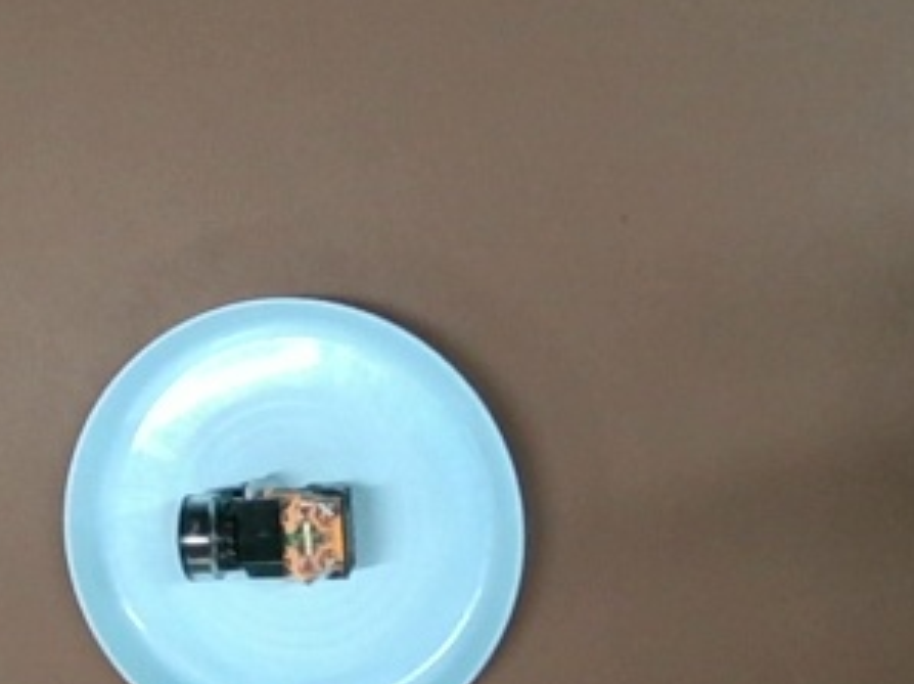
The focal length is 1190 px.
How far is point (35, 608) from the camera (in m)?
0.52
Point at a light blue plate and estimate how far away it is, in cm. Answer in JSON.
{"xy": [265, 391], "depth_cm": 47.7}
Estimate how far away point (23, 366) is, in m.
0.50
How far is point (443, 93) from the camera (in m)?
0.45
